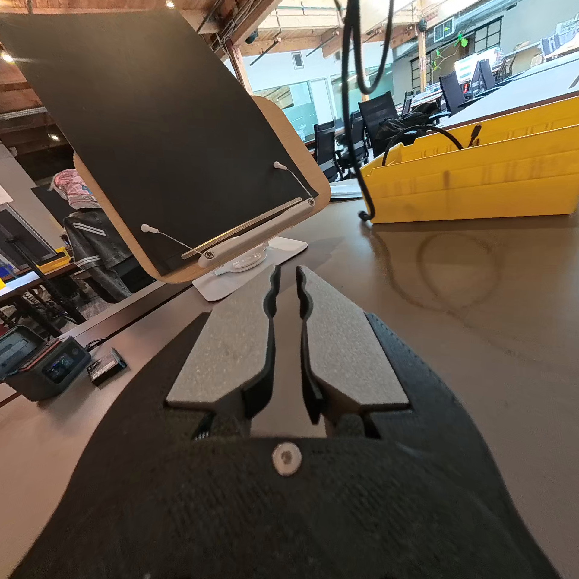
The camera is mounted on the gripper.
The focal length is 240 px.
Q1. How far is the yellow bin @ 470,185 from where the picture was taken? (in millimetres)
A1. about 337 mm

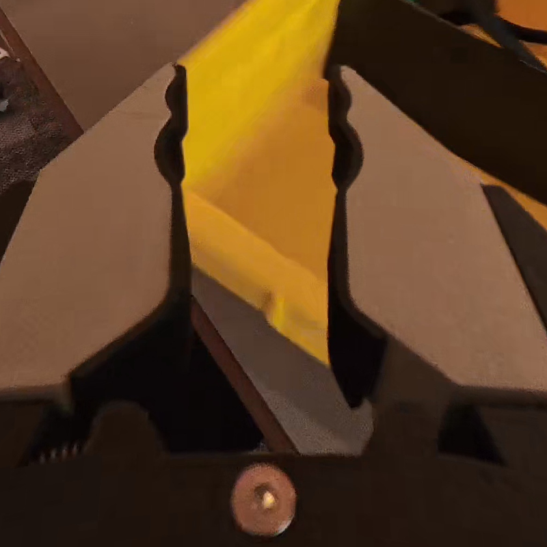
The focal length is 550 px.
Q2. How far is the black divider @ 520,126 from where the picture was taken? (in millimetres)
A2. about 258 mm

